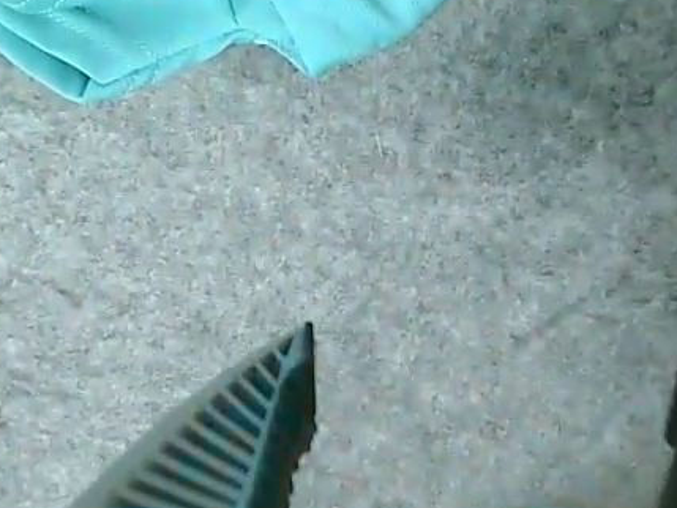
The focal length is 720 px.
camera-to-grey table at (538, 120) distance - 18.7 cm.
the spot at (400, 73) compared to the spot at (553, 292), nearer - The spot at (400, 73).
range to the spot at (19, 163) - 19.8 cm.
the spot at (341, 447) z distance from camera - 23.7 cm.
